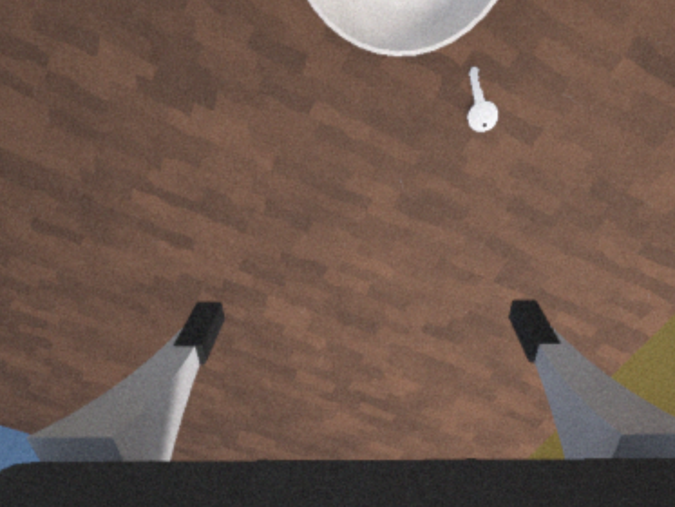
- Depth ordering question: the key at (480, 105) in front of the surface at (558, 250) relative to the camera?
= yes
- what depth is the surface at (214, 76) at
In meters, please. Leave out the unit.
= 0.384
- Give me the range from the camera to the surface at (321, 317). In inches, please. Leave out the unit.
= 19.4
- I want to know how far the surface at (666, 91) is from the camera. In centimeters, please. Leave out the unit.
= 35.0
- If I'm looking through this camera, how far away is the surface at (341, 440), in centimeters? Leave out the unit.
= 58.6
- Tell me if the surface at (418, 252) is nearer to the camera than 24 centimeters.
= no
